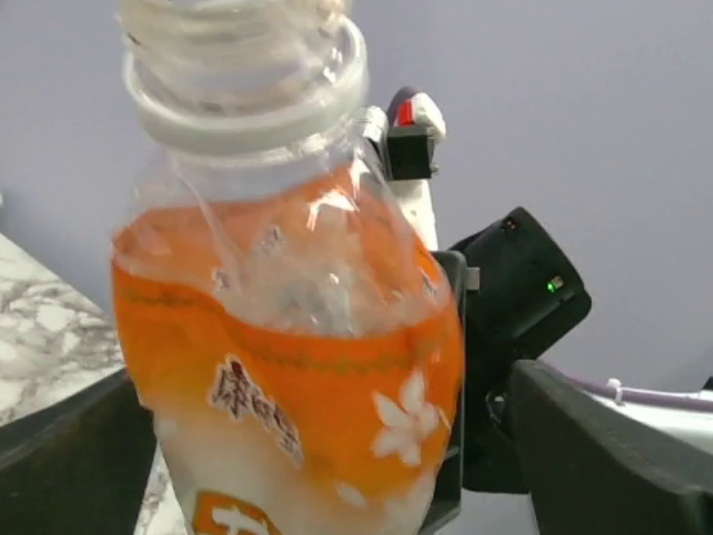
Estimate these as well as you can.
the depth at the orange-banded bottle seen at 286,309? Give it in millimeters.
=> The camera is 86 mm from the orange-banded bottle seen at 286,309.
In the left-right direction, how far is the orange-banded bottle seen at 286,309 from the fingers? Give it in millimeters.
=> 4 mm left, roughly.
